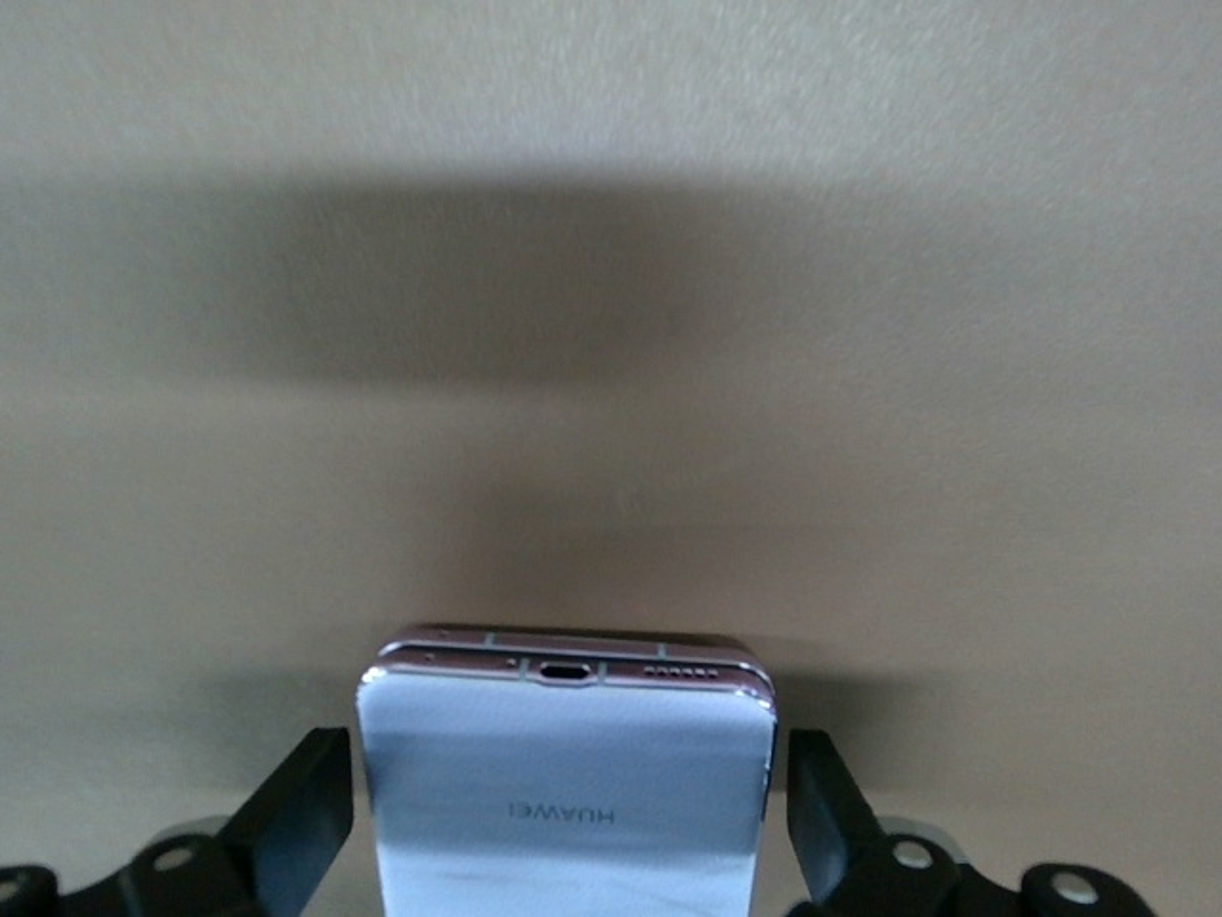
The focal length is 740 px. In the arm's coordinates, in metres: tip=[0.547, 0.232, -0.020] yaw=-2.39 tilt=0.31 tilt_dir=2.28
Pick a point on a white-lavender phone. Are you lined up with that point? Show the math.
White-lavender phone: at (569, 772)
Where the gripper would land: (570, 746)
Error right in the picture ≈ 0.003 m
Error up in the picture ≈ 0.021 m, ignoring height (the point only appears below the landing spot because of the viewpoint)
Picture right, in the arm's axes = (cos(yaw), sin(yaw)) = (cos(-2.39), sin(-2.39)) = (-0.731, -0.683)
Picture up, in the arm's axes = (-sin(yaw), cos(yaw)) = (0.683, -0.731)
Move = error right * picture right + error up * picture up = 0.003 * (-0.731, -0.683) + 0.021 * (0.683, -0.731) = (0.012, -0.017) m
New position = tip + move = (0.547, 0.232) + (0.012, -0.017) = (0.559, 0.215) m
Distance to move = sqrt(0.012^2 + (-0.017)^2) = 0.021 m
Lined up (within 0.02 m)? 0.021 >= 0.02, so no
